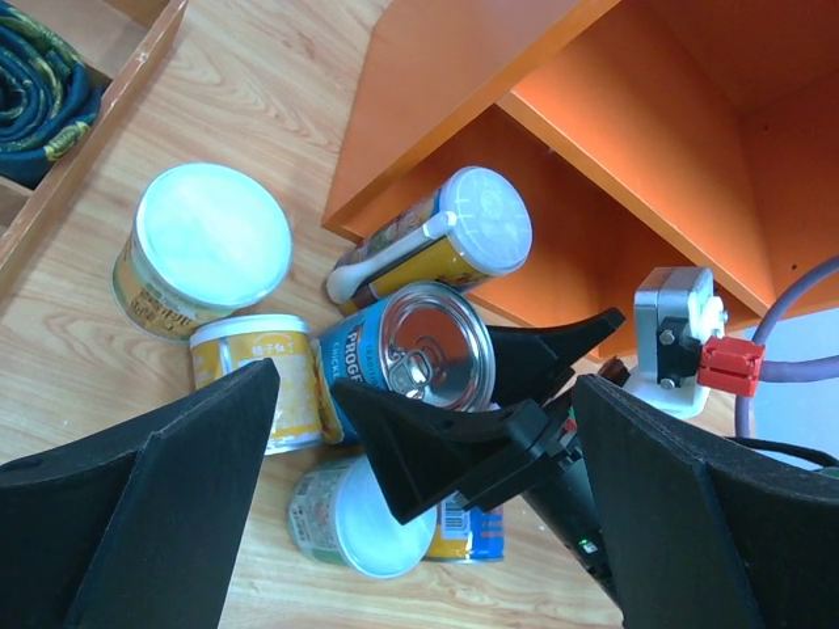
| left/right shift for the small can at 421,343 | 0.5 cm to the left |
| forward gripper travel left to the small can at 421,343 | 9.0 cm |
